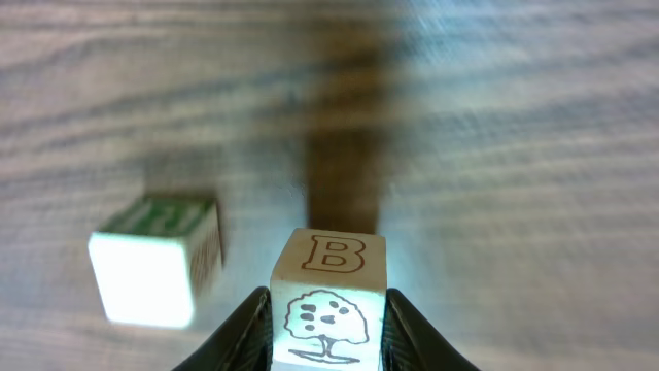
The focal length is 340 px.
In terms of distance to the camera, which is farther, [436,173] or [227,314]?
[227,314]

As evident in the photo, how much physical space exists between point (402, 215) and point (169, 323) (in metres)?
0.09

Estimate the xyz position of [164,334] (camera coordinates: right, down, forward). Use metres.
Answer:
(-0.075, 0.069, 0.153)

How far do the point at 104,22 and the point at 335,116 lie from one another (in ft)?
0.25

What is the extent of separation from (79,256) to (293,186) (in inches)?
3.93

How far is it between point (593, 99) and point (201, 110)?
4.77 inches

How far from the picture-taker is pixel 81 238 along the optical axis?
0.14m

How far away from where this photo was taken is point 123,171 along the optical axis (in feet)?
0.40

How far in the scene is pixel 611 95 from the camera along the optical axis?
9.7cm

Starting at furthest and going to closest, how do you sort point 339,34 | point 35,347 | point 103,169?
point 35,347 → point 103,169 → point 339,34

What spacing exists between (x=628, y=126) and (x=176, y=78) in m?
0.14

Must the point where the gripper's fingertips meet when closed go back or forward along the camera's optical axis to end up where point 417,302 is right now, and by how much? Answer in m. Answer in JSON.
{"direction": "forward", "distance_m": 0.037}

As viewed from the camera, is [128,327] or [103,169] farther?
[128,327]

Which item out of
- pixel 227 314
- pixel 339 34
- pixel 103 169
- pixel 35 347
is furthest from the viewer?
pixel 35 347

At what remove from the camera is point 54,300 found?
0.15 metres

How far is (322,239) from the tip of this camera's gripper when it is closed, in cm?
2.1

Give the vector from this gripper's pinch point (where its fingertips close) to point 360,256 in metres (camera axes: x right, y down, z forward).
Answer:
(0.010, -0.014, 0.004)

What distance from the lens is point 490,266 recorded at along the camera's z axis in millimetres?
122

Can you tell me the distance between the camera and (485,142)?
106 mm

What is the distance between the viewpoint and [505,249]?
0.391 ft

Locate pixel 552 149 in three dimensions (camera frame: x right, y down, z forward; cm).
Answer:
(7.1, -1.1, 10.4)

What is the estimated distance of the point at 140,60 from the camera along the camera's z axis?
10.6cm

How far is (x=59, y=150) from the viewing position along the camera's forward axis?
0.399 ft

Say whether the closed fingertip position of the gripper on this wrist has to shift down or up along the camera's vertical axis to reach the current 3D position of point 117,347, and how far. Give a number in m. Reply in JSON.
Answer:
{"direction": "down", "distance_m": 0.044}

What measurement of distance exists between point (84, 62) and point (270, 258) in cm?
9.2

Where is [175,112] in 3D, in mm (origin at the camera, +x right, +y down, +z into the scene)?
(-51, -24, 112)

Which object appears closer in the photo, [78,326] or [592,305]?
[592,305]
